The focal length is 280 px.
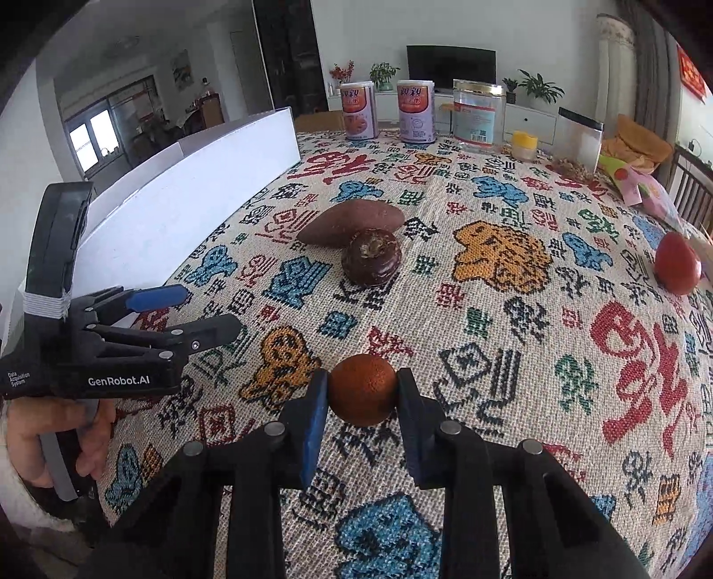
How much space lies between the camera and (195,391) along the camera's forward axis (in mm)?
152

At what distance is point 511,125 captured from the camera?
185.5 centimetres

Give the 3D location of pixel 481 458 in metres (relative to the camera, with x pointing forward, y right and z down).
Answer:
(0.061, 0.033, 0.041)

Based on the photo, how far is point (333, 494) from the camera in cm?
10.9

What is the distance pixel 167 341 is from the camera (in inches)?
4.56

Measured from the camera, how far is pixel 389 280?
0.649ft

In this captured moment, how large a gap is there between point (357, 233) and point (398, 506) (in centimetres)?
17.5

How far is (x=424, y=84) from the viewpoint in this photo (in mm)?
332

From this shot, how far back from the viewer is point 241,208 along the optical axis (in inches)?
12.59

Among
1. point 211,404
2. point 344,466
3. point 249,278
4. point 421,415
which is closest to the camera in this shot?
point 421,415

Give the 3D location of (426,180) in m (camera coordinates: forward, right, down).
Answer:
(0.300, 0.080, -0.152)

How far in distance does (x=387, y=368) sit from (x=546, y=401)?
3.80 inches

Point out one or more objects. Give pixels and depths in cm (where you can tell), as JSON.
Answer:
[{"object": "small yellow-lidded pot", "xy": [524, 146], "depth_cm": 33.8}, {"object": "brown sweet potato", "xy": [352, 222], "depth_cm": 20.3}, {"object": "dark round fruit", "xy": [371, 261], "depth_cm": 18.4}, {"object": "clear container", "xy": [577, 138]}, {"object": "red apple", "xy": [678, 264]}, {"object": "small orange fruit", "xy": [362, 390], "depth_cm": 10.8}]

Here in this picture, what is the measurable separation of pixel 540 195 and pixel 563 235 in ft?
0.31

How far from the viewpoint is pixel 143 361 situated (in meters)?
0.09

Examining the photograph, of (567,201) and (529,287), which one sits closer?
(529,287)

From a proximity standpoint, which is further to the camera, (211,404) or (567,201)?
(567,201)

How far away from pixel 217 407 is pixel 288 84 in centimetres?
360.8
